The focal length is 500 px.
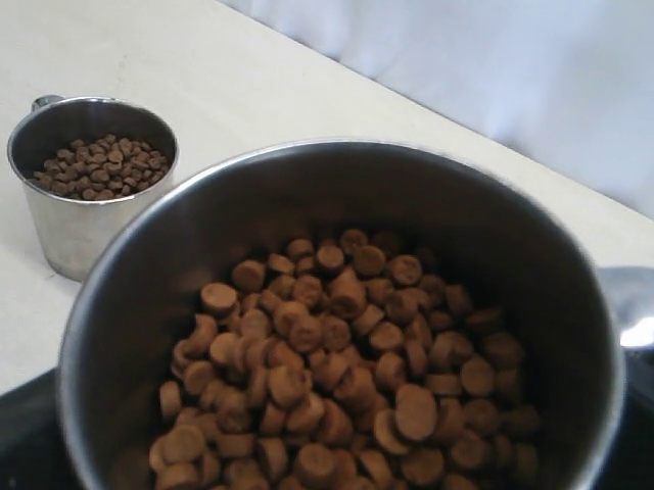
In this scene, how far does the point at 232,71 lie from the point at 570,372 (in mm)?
464

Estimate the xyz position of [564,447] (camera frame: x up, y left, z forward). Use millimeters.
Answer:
(-34, -36, 77)

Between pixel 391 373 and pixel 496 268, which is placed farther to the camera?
pixel 496 268

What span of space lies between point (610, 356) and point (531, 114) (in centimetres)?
46.3

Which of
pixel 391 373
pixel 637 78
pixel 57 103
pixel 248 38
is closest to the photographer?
pixel 391 373

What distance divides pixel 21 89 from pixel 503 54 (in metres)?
0.415

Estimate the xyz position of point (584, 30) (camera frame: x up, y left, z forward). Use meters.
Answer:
(0.165, -0.217, 0.427)

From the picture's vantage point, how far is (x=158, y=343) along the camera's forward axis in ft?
0.342

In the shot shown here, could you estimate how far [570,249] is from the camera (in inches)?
3.67

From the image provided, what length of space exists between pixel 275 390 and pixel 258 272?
0.045 meters

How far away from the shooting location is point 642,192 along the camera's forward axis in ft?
1.627

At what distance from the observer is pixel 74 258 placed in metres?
0.291

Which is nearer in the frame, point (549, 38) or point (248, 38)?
point (549, 38)

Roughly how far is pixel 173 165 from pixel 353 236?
0.183 m

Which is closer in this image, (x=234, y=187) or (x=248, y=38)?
(x=234, y=187)

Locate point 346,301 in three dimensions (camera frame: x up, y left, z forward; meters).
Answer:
(-0.017, -0.005, 0.112)

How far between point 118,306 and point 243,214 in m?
0.036

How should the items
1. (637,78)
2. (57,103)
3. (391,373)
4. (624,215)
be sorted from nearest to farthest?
1. (391,373)
2. (57,103)
3. (637,78)
4. (624,215)

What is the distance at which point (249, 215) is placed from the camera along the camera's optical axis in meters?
0.118

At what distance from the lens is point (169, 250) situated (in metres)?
0.103

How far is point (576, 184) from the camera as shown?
515mm

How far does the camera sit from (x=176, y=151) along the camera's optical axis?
0.948 ft

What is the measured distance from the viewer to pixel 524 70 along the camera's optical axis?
47.1 centimetres
